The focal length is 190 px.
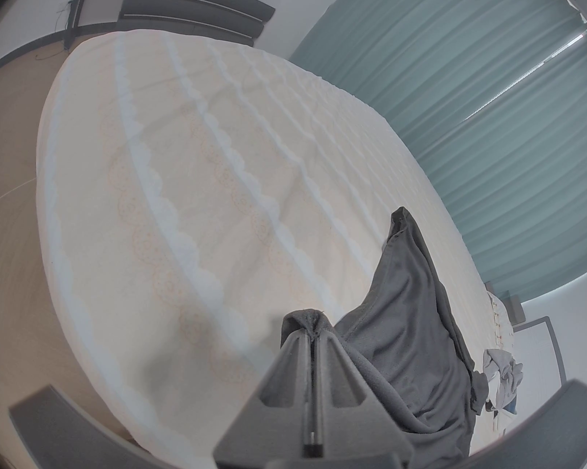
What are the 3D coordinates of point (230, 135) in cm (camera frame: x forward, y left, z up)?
(17.6, 6.6, 10.1)

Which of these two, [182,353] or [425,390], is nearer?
[182,353]

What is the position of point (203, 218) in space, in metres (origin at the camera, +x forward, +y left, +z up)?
(0.128, 0.064, 0.011)

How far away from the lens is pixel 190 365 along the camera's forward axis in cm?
8.5

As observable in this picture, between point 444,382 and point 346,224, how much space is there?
298mm

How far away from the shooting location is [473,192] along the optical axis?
1027 mm

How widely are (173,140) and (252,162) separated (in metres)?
0.076

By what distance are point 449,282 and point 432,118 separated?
137.1 cm

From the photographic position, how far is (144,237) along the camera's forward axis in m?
0.101

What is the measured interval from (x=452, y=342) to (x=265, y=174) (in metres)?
0.423

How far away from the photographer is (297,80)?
1.192ft

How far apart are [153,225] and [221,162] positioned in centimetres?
8.1

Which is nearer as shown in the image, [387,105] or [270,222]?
[270,222]

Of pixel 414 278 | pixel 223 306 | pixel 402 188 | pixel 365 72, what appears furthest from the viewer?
pixel 365 72

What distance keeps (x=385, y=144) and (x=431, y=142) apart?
38.62 inches

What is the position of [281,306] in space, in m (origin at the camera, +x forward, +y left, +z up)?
(0.132, 0.009, -0.052)

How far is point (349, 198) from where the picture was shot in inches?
9.62

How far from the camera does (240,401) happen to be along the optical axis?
0.087 meters

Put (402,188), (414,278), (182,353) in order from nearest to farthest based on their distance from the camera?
(182,353) < (414,278) < (402,188)

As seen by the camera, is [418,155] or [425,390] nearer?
[425,390]

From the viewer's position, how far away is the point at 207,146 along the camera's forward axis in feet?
0.509

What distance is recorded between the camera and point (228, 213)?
141 millimetres

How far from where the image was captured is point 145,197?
4.31 inches
